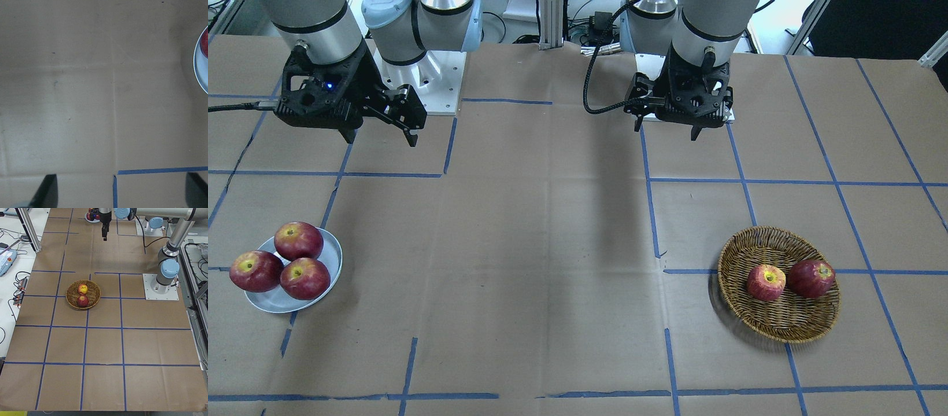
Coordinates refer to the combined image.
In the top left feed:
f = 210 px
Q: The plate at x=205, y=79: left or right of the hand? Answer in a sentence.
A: For alignment with the plate at x=205, y=79, the direction of travel is right.
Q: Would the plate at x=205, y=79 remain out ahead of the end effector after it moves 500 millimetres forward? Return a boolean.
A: False
